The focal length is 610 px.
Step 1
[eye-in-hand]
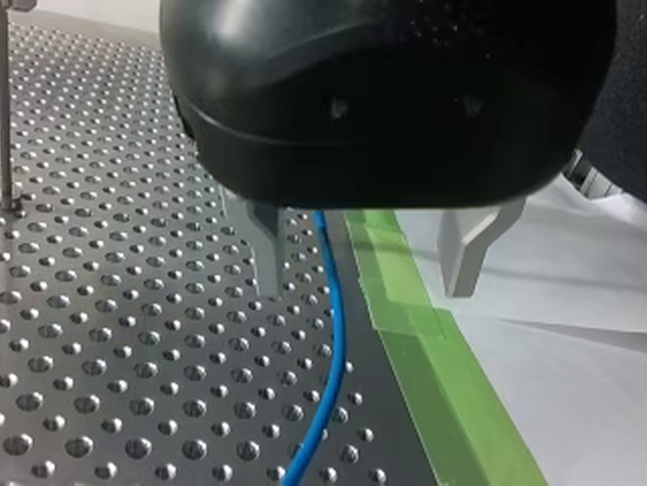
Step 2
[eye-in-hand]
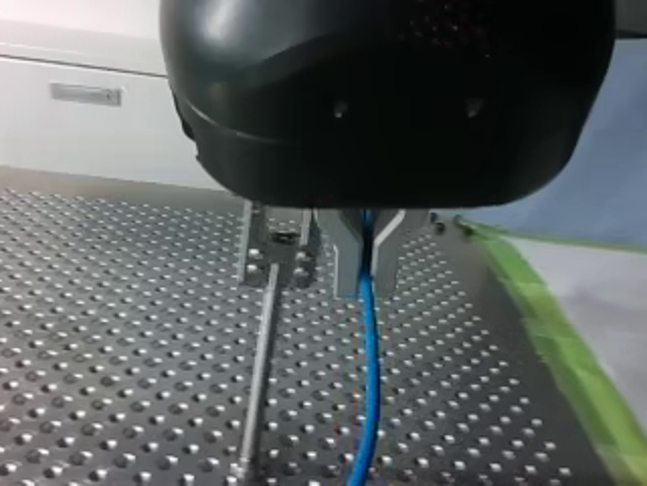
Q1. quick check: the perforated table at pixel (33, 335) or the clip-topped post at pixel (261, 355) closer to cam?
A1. the clip-topped post

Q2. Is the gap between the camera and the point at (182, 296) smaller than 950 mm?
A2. yep

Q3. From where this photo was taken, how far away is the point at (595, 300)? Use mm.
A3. 547 mm

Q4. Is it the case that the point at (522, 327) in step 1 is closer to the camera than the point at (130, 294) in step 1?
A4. nope

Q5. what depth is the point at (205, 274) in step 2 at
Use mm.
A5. 479 mm

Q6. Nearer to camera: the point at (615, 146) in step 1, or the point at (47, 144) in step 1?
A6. the point at (47, 144) in step 1

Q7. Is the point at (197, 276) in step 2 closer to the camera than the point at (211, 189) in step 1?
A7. nope

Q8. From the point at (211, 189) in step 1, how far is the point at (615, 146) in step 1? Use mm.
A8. 484 mm

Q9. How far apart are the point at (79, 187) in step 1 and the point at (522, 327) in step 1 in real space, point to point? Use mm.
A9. 271 mm

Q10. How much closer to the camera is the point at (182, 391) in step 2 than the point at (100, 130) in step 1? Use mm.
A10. 89 mm

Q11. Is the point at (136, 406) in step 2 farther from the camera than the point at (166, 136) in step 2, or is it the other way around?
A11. the point at (166, 136) in step 2

